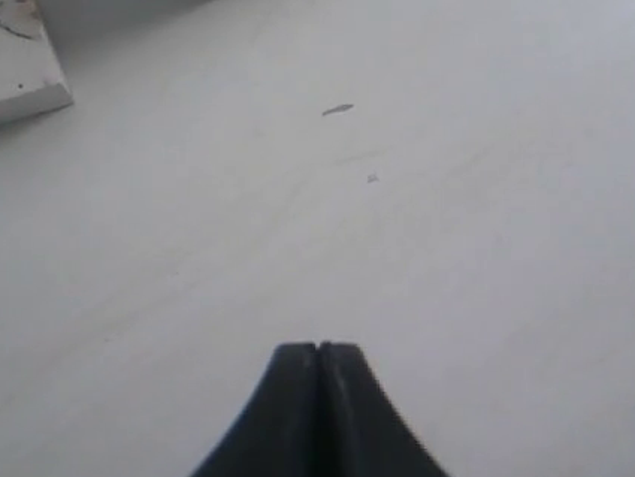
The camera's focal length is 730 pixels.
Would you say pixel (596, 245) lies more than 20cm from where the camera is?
yes
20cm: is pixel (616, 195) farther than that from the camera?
yes
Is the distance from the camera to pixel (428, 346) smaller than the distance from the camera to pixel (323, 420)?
no
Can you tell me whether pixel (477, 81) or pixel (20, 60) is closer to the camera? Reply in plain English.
Pixel (20, 60) is closest.
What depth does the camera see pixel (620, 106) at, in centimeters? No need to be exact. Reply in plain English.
Looks like 33cm.
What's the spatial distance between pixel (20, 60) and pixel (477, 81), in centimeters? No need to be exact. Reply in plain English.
18cm
